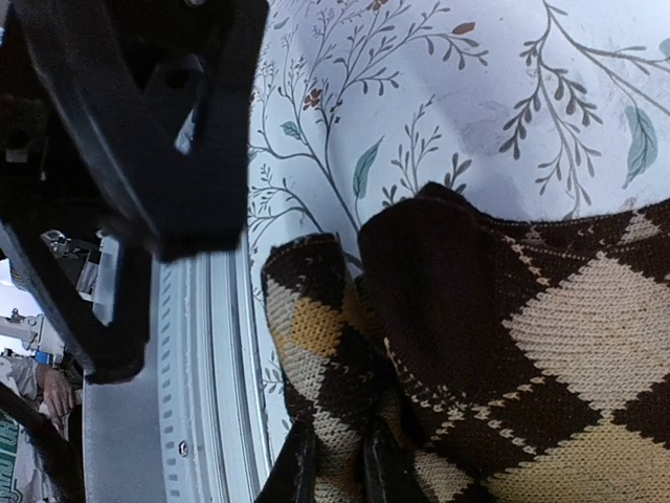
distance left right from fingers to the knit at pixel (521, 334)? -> It comes to 0.041 meters to the right.
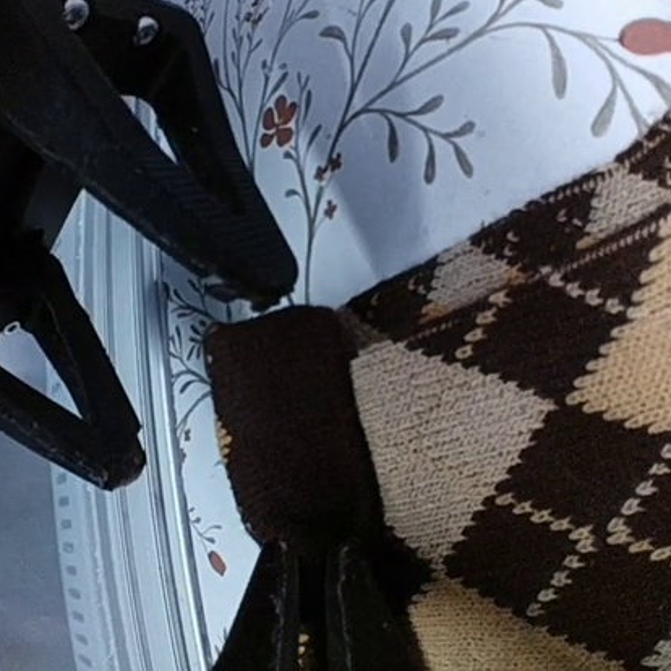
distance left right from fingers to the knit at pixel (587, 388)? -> It comes to 0.036 meters to the right.
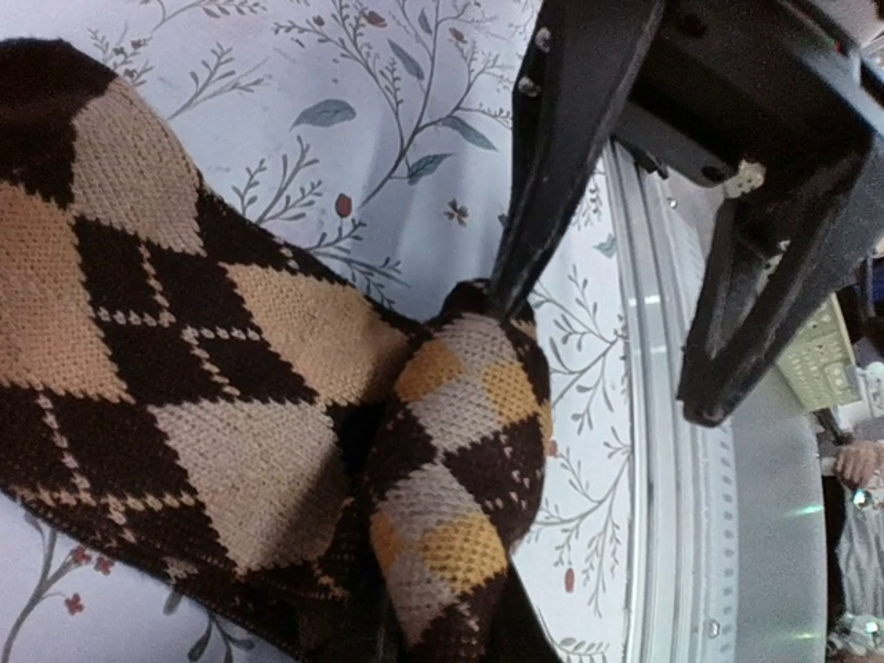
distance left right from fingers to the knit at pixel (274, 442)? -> It comes to 0.032 meters to the left.
